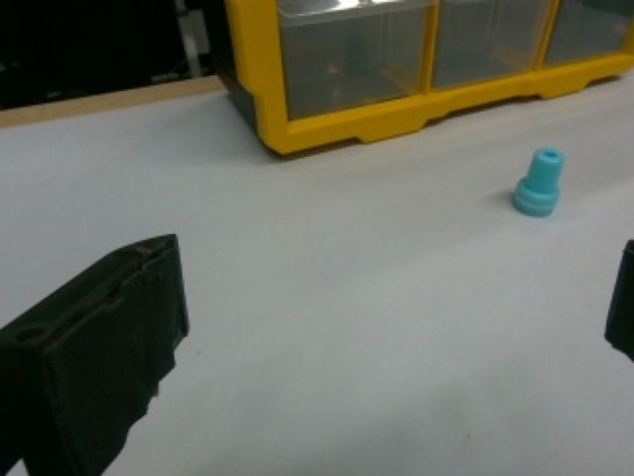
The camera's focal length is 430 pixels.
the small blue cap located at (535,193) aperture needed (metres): 0.02
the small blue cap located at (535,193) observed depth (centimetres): 26
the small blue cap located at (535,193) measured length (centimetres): 4
